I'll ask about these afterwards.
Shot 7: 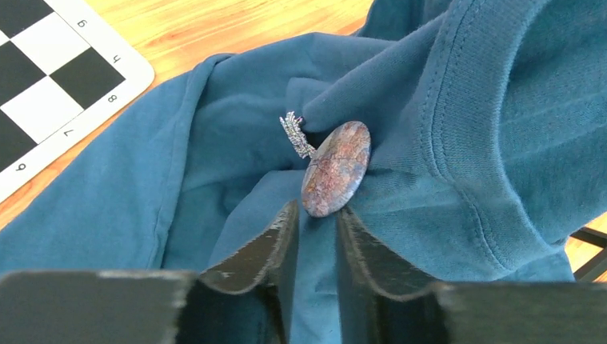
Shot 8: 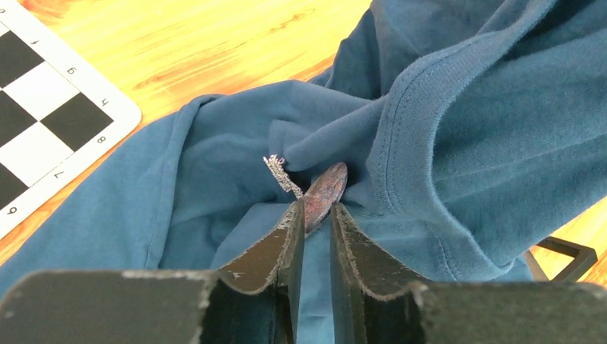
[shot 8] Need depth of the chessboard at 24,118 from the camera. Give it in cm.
About 26.8 centimeters.

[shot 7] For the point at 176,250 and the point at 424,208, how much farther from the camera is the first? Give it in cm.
Around 10.0 centimeters deeper.

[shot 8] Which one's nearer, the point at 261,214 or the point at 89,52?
It looks like the point at 261,214 is nearer.

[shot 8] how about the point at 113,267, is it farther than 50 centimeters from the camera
no

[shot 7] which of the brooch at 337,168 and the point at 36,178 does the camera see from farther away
The point at 36,178, by depth.

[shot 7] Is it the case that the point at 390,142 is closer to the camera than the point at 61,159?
yes

